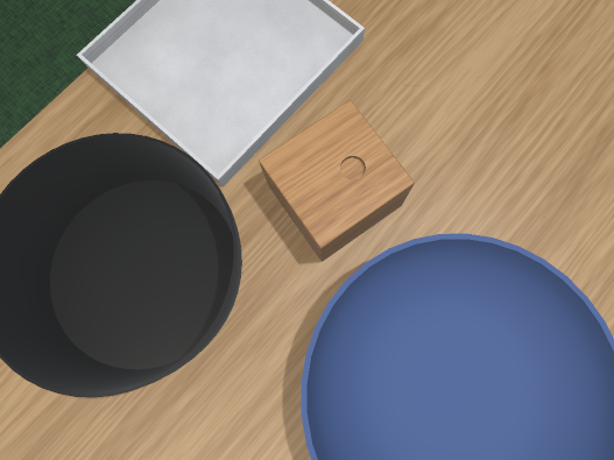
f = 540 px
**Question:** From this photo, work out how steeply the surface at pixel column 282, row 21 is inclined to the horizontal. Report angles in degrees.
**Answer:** 0

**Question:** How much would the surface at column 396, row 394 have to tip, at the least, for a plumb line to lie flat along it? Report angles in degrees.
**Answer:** 90

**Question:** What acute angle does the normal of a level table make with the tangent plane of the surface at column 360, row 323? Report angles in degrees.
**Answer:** 49

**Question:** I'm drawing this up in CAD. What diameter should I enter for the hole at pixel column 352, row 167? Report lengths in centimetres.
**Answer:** 1.4

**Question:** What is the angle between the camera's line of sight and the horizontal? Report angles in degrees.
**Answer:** 79

